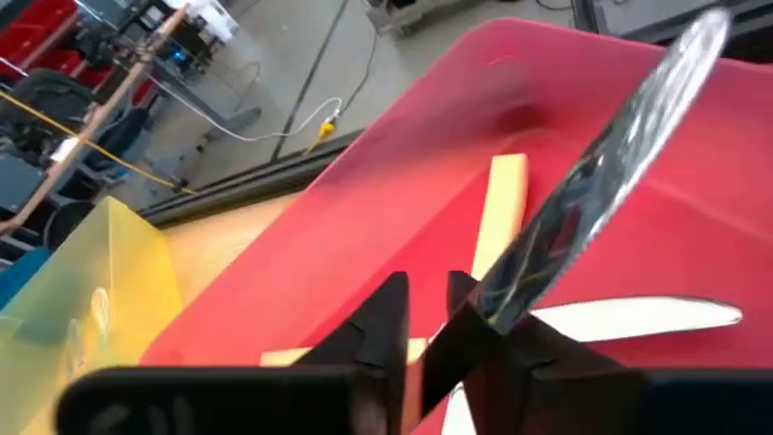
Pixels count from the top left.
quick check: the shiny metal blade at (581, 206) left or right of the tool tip right
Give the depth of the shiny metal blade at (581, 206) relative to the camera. approximately 2 in
